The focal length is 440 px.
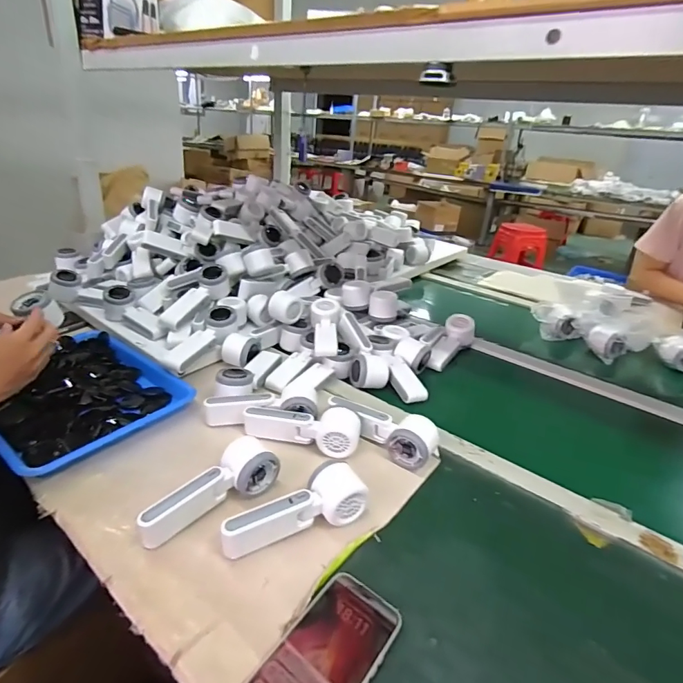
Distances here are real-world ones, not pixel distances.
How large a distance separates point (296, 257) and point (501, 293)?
68.1 cm

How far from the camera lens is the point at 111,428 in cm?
60.7

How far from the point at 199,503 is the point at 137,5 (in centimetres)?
119.4

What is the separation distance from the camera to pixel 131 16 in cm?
102.2

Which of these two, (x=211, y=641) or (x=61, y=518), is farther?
(x=61, y=518)

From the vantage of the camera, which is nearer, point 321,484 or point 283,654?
point 283,654

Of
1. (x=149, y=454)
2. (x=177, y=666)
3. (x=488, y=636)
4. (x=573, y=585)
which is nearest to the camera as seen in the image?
(x=177, y=666)

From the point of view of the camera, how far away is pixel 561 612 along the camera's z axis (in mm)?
447

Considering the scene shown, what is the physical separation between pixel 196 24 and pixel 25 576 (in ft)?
4.424

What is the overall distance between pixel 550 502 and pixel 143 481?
0.520 metres

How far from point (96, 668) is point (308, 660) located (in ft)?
1.920

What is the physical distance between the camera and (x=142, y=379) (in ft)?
2.476

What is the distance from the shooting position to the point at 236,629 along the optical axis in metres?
0.409

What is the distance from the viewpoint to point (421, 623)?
43.0 cm

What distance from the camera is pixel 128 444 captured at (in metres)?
0.615

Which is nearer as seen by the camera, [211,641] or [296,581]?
[211,641]

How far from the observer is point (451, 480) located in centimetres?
59.4

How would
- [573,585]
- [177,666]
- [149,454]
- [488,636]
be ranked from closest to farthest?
1. [177,666]
2. [488,636]
3. [573,585]
4. [149,454]

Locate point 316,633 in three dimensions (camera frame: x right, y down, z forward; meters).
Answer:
(-0.023, 0.264, 0.405)

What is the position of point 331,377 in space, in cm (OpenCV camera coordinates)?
(-1.8, 6.2, 77.0)

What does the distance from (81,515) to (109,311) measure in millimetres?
492

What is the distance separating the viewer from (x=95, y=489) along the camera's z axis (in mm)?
541

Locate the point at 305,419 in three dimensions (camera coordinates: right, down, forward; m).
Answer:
(-0.052, 0.111, 0.626)
